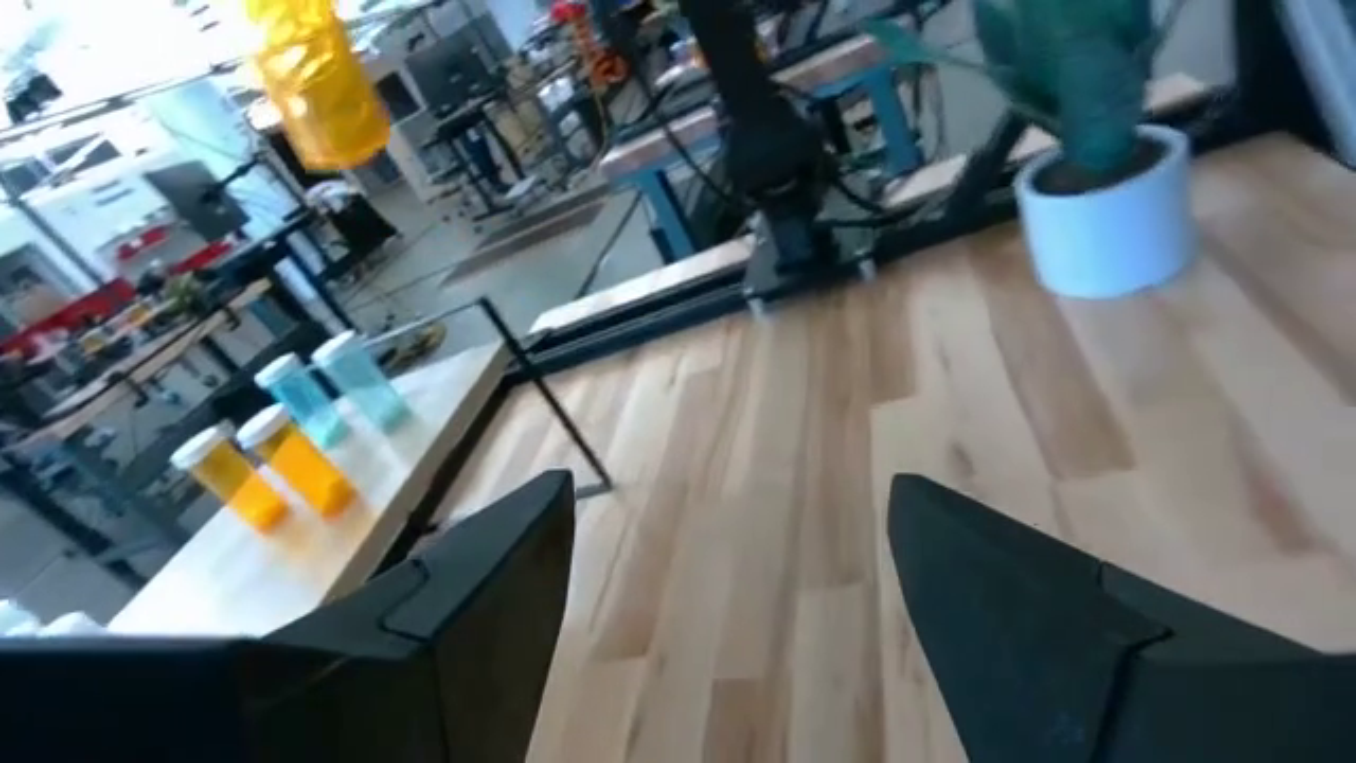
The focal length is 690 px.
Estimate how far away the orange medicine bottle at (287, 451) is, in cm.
35.9
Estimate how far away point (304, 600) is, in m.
0.313
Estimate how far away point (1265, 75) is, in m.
0.491
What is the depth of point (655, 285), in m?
0.837
